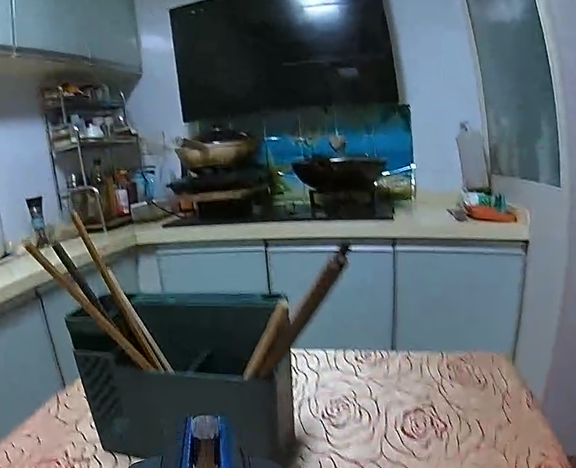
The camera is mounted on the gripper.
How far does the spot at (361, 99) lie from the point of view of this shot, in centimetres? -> approx. 152 centimetres
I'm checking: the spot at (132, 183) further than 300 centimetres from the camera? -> no
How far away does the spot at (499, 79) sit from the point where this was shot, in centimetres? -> approx. 123 centimetres
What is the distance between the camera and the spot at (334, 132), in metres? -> approx. 1.68 metres
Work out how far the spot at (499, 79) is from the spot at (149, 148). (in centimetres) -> approx. 147 centimetres
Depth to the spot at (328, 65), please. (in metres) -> approx. 1.52 metres
